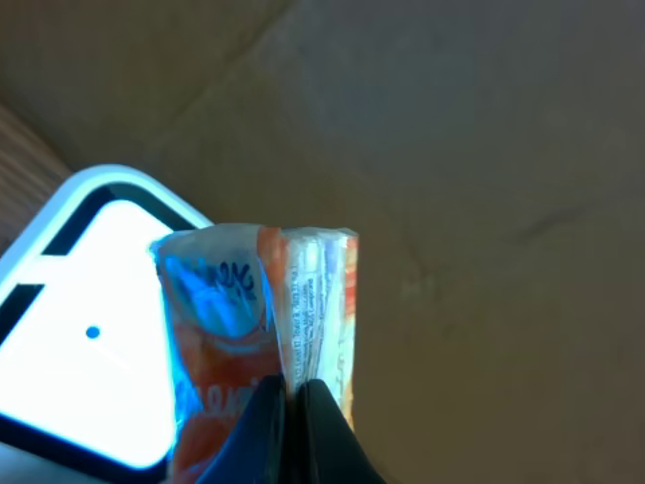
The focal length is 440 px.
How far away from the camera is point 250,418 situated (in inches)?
2.85

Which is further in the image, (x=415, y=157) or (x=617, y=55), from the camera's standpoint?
(x=415, y=157)

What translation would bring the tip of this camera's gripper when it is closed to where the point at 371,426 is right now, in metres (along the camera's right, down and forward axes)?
(0.040, 0.096, 0.215)

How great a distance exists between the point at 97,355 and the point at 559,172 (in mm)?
189

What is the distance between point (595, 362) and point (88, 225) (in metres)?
0.251

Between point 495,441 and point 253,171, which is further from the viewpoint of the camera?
point 495,441

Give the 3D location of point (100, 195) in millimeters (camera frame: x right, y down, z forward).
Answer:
(-72, -15, 136)

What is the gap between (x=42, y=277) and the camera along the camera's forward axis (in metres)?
0.121

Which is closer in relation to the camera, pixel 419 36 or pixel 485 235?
pixel 419 36

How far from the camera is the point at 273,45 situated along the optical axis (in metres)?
0.186

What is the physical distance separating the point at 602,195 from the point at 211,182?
18.2 centimetres

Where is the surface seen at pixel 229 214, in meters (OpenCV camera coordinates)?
(-0.051, -0.015, 0.237)

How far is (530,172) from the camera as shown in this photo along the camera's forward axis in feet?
0.628

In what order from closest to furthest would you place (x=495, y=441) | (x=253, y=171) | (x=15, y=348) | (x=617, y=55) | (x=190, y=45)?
(x=15, y=348) < (x=617, y=55) < (x=190, y=45) < (x=253, y=171) < (x=495, y=441)

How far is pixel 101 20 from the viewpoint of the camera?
0.197 meters

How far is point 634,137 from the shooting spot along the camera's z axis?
0.576 ft

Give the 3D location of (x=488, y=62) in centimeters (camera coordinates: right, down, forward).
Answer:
(6.4, -7.0, 17.2)

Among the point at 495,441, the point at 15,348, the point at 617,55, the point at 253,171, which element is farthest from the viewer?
the point at 495,441

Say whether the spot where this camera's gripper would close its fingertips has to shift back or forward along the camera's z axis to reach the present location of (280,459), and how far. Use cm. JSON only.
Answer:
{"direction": "back", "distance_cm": 2.2}

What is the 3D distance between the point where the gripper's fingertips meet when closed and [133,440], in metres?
0.067

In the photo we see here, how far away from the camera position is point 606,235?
0.199 meters

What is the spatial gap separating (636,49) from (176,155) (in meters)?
0.201

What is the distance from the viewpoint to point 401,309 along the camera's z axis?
24.7 cm

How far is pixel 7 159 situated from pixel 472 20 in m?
0.219

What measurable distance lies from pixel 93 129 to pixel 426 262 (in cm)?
19.1

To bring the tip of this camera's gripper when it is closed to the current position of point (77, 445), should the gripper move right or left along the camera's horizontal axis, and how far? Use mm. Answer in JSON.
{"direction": "left", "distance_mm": 63}

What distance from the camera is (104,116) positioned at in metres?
0.223
